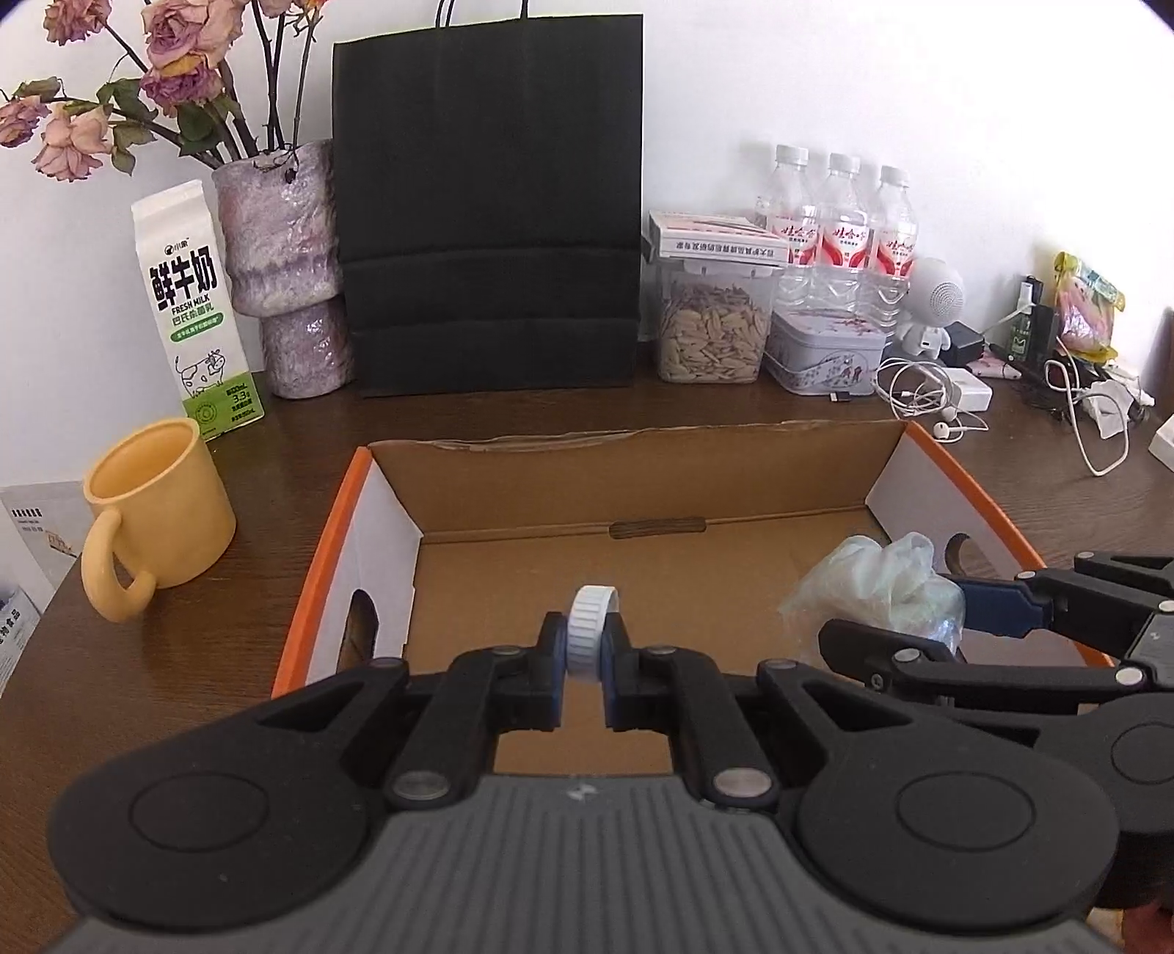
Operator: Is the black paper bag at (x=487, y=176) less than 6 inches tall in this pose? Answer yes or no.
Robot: No.
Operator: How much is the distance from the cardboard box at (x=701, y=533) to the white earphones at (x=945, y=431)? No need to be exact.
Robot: About 11 inches.
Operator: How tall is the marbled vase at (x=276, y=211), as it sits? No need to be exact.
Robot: About 9 inches.
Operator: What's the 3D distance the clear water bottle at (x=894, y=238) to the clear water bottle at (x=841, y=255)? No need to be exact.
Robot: About 3 inches.
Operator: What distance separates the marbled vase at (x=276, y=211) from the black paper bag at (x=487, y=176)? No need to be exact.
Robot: About 7 inches.
